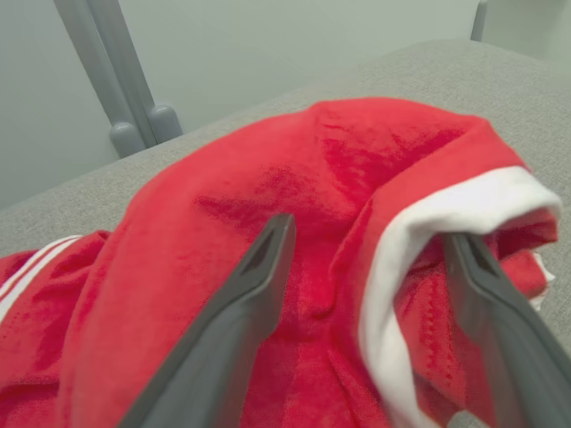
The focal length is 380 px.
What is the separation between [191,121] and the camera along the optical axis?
0.653 m

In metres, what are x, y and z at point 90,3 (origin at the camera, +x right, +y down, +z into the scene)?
(-0.233, -0.254, 0.486)

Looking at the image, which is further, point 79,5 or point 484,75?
point 79,5

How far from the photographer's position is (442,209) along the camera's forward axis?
0.084m

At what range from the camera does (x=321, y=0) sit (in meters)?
0.666

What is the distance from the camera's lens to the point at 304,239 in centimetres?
11.2

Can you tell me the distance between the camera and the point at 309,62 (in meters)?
0.728

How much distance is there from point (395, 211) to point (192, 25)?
572mm

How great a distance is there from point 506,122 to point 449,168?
0.967 feet

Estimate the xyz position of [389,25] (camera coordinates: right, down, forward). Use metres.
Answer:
(0.226, -0.418, 0.800)

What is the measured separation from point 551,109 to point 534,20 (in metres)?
2.011

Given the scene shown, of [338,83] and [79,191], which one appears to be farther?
[338,83]

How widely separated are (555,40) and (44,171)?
6.750ft

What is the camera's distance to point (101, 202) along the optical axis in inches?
11.00

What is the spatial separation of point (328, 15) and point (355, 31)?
82mm

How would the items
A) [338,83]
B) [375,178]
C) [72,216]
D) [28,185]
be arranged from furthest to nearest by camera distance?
1. [28,185]
2. [338,83]
3. [72,216]
4. [375,178]

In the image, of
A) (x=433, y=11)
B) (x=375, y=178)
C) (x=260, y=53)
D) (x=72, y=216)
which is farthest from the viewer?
(x=433, y=11)

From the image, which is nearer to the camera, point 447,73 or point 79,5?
point 447,73

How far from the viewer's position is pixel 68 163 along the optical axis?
57.1 centimetres

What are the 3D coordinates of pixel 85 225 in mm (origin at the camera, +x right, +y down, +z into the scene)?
(-124, 7, 260)

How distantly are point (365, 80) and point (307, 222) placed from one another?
32.6 centimetres

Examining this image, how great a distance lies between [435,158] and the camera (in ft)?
0.322

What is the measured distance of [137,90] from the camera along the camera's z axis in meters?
0.574
